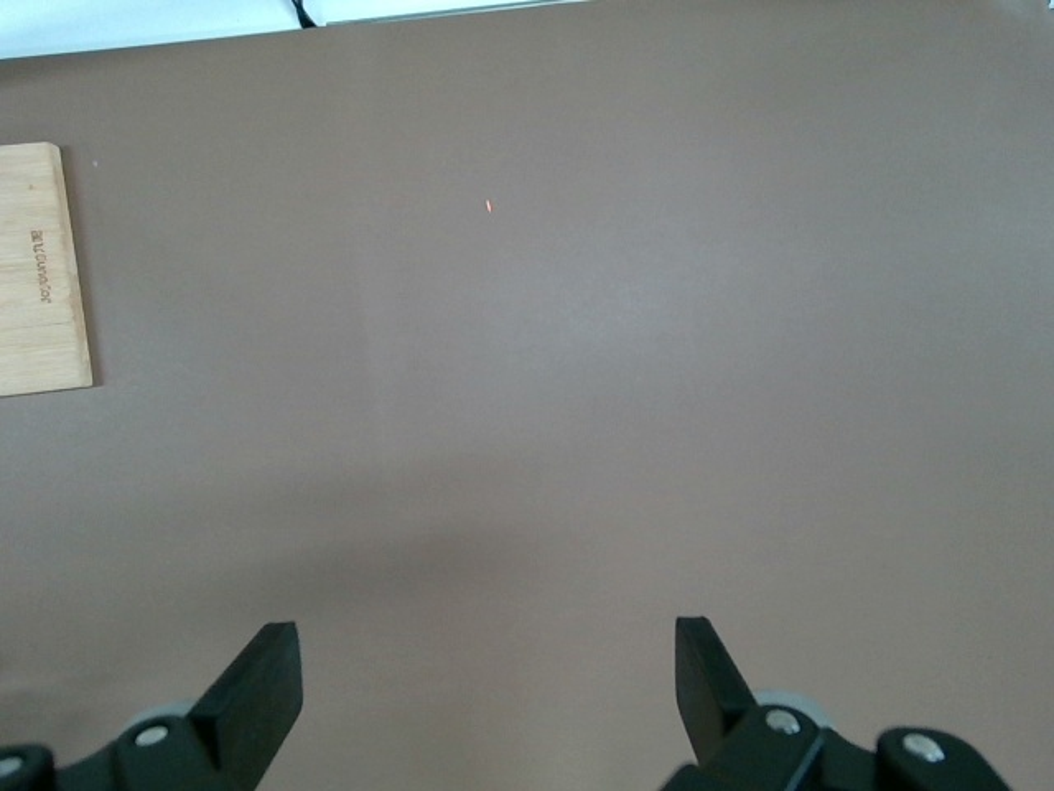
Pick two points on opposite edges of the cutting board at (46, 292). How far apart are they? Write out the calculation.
True size ≈ 24.3 cm
Opposite edges: (46, 144), (46, 391)
Apparent size = 391 - 144 = 247 px
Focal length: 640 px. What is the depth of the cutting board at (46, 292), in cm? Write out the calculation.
Depth = focal length · true size / apparent size = 640 · 24.3 / 247 = 63.0 cm
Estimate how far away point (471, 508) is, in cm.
64.9
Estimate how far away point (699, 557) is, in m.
0.656
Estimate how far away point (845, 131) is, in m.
0.648
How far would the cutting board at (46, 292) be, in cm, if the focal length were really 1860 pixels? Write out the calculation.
Depth = focal length · true size / apparent size = 1860 · 24.3 / 247 = 183.0 cm
